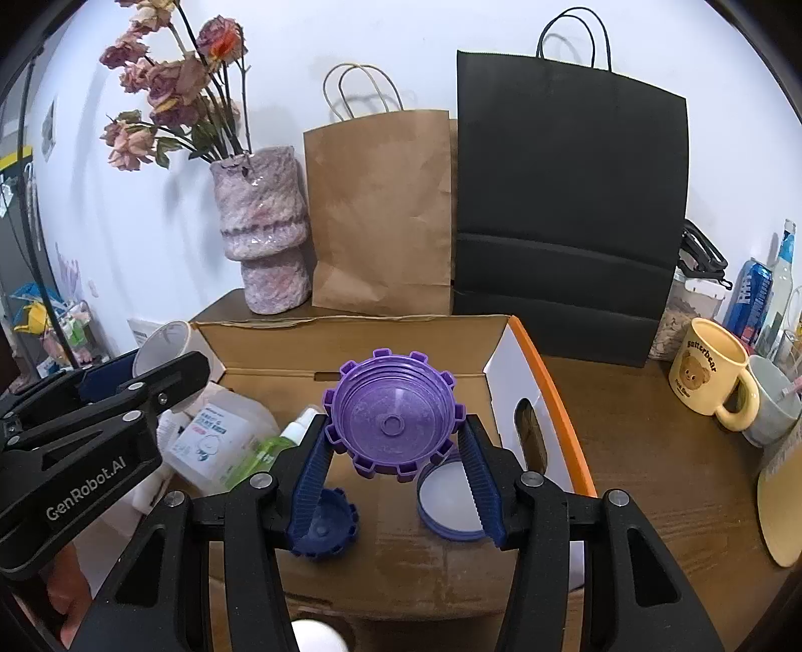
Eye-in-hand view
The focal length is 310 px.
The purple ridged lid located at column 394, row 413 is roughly 49mm across.
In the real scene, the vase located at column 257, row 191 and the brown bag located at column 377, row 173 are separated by 152mm, point to point.
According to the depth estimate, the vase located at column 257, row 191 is 325mm from the camera.
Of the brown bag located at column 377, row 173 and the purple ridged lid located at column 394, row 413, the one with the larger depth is the brown bag.
